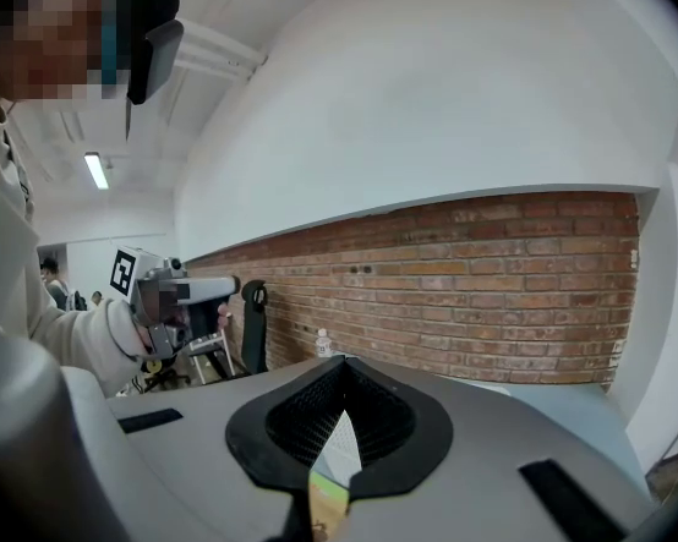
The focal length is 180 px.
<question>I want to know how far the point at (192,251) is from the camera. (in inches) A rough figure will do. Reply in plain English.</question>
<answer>Roughly 87 inches.</answer>
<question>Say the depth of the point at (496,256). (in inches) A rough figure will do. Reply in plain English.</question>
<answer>Approximately 19 inches.</answer>
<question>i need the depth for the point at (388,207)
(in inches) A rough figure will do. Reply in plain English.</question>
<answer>About 23 inches from the camera.</answer>
